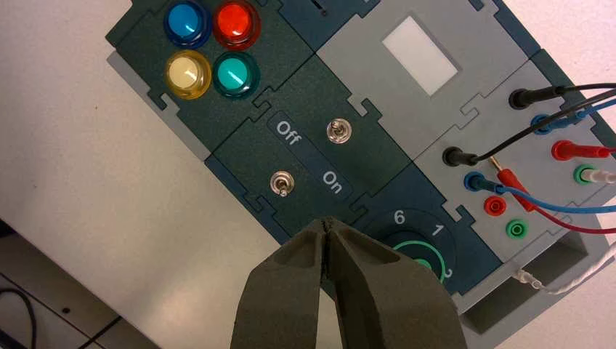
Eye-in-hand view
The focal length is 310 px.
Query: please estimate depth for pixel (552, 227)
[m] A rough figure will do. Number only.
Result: 0.22
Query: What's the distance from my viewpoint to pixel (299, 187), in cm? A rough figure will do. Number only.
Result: 22
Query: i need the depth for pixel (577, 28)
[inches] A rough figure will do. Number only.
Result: 11
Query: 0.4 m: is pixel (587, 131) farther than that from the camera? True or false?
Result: False.
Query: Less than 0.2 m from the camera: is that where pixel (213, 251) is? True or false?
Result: False.
